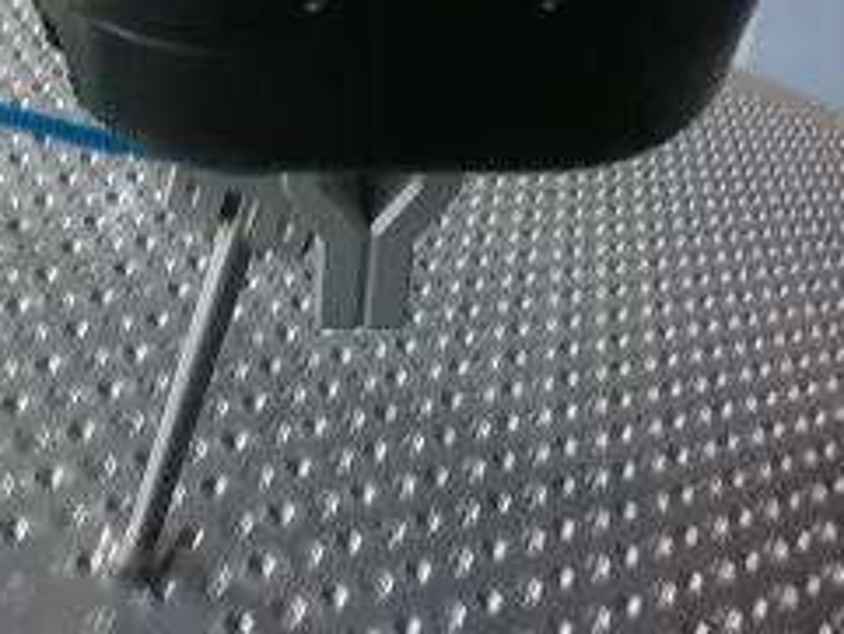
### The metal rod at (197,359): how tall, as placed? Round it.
10 cm

